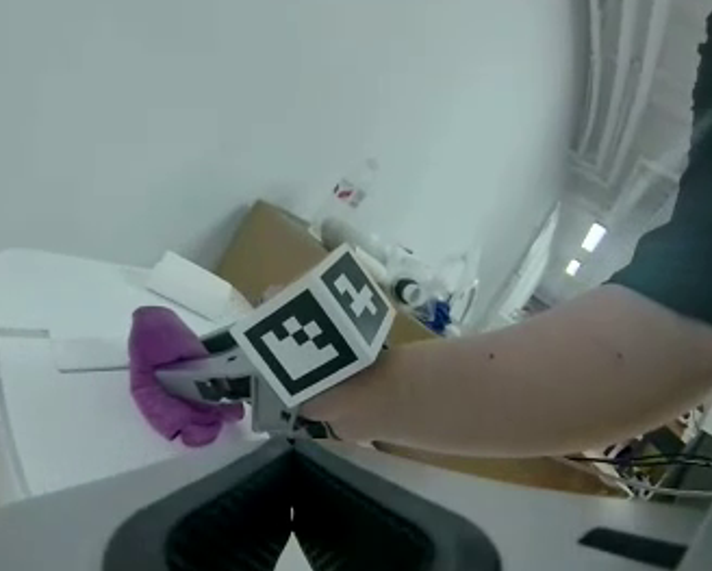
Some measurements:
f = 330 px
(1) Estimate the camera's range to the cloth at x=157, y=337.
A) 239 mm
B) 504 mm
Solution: A
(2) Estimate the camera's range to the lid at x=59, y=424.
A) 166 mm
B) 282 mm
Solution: A
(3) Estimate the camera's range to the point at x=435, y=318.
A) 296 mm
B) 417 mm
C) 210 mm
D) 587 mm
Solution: D
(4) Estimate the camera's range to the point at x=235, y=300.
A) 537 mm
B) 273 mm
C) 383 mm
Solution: A
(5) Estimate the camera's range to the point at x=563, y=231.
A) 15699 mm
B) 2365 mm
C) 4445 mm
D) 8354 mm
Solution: C
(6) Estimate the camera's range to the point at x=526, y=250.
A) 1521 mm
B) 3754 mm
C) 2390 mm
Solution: B
